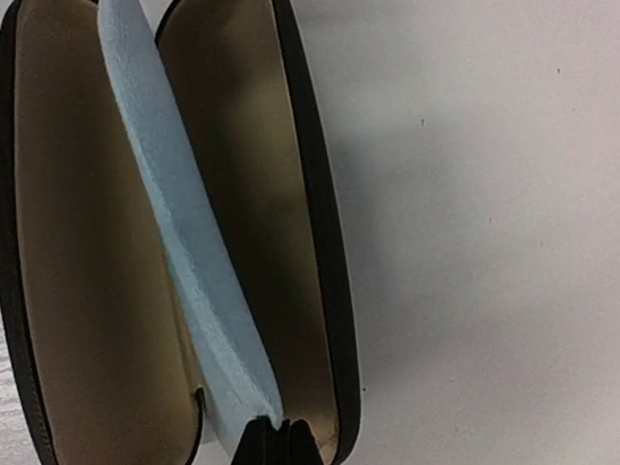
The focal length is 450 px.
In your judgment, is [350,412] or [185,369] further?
[185,369]

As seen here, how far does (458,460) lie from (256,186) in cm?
14.1

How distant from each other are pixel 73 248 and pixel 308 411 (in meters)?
0.074

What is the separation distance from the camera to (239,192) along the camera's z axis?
12.8 centimetres

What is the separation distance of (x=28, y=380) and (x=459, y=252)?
0.158m

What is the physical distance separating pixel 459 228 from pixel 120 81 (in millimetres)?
140

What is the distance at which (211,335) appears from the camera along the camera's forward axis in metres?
0.098

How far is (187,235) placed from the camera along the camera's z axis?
0.098 meters

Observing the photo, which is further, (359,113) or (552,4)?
(552,4)

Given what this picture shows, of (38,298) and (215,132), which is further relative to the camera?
(215,132)

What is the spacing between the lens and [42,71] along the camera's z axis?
10.5 cm

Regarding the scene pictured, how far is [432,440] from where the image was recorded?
0.545ft

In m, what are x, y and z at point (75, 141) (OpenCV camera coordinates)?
(-0.067, -0.026, 0.116)

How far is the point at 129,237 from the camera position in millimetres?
132

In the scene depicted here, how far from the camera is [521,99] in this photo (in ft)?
0.653

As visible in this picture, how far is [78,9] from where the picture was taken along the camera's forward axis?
121 millimetres

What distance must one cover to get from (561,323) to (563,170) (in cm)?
7.4

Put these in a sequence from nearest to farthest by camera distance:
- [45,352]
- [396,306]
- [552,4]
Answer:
[45,352], [396,306], [552,4]

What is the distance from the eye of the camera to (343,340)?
10.9 cm

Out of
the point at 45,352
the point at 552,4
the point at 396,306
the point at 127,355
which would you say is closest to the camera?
the point at 45,352

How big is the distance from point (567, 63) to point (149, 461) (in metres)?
0.266

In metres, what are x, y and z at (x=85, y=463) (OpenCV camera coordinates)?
(-0.055, 0.059, 0.094)

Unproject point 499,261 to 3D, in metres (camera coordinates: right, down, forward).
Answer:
(0.081, 0.013, 0.183)
